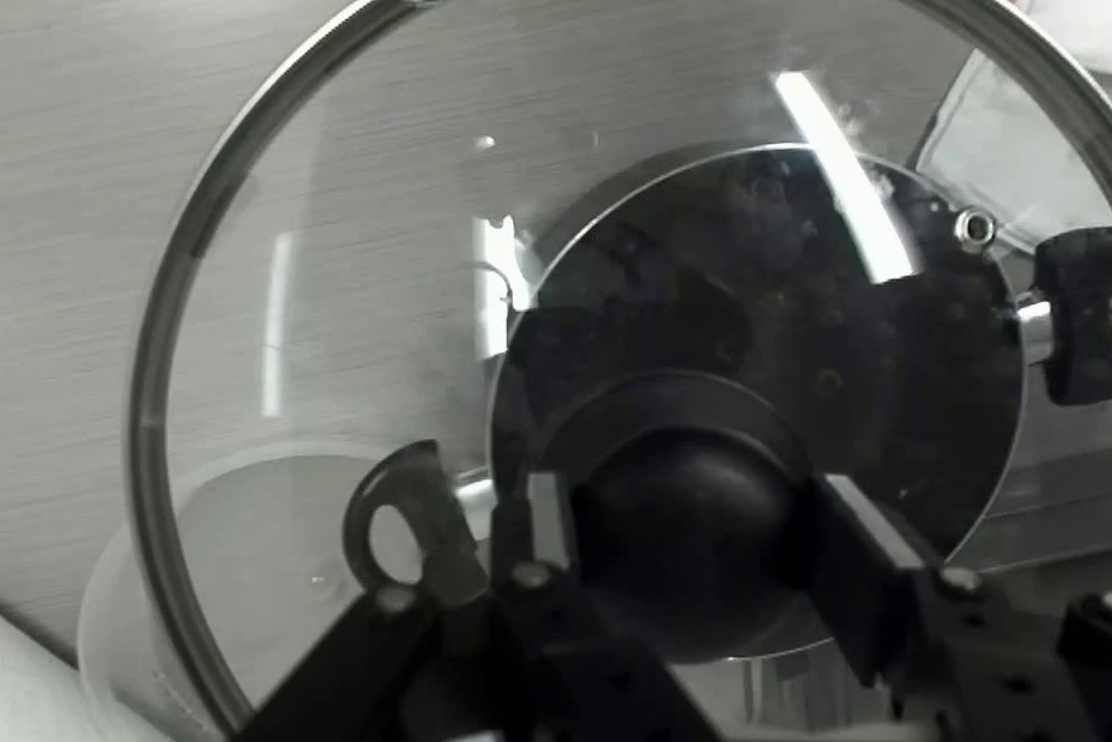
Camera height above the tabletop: 47 cm.
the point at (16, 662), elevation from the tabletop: 4 cm.
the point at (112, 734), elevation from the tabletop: 4 cm.
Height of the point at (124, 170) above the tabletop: 0 cm.
